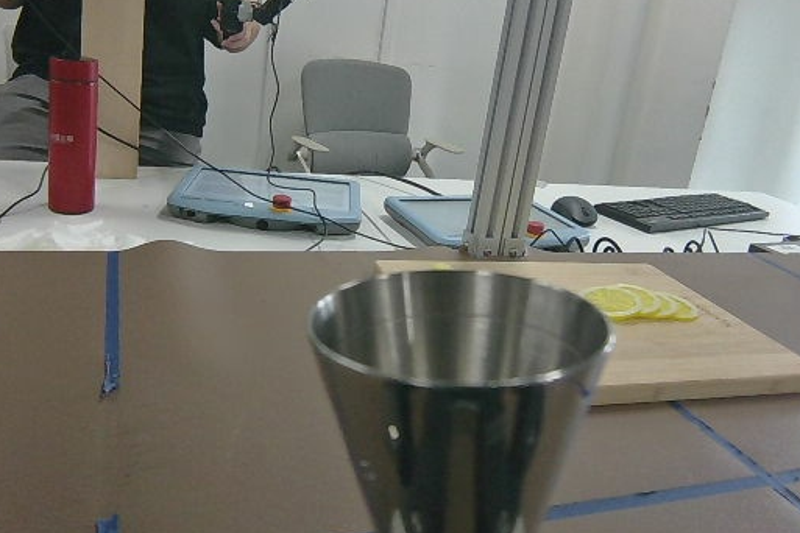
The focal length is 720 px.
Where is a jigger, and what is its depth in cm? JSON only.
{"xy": [445, 404], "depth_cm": 9.7}
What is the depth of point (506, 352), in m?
0.143
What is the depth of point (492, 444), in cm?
10.0
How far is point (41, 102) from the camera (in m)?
1.451
